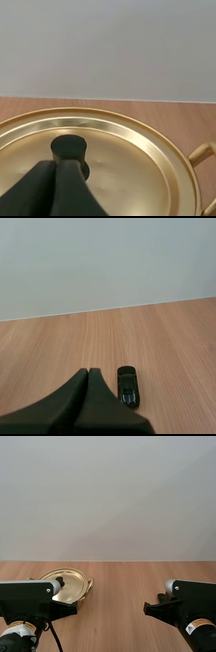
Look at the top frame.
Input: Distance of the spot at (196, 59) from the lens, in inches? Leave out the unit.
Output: 16.9
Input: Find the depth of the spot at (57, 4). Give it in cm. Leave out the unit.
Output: 38.5
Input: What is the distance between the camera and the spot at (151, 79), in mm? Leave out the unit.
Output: 444
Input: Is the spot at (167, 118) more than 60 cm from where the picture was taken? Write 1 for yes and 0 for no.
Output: 0
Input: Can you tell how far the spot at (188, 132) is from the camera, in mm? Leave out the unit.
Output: 405
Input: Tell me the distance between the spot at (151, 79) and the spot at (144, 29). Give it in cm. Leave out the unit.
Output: 7.1
